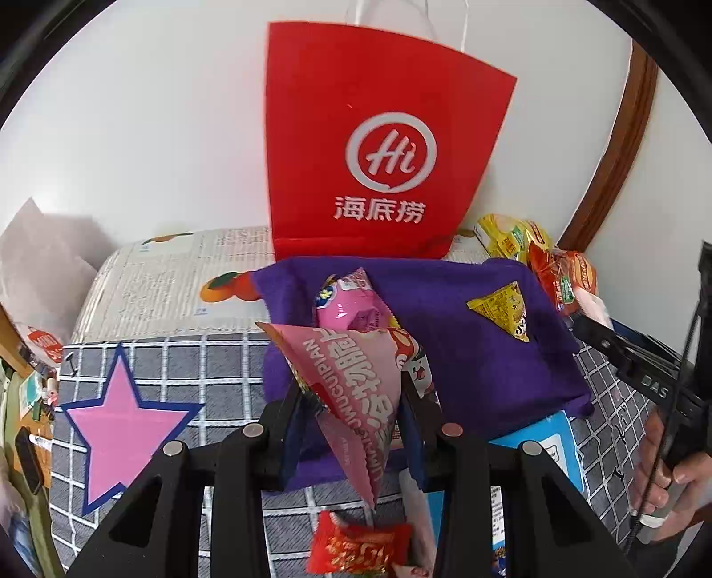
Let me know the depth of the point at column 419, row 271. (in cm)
30.8cm.
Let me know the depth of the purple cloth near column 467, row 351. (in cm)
27.6cm.
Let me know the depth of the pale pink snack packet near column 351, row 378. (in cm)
9.8cm.
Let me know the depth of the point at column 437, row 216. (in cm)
28.5cm.
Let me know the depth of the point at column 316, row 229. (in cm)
28.0cm.
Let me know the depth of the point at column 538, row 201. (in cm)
44.0cm.
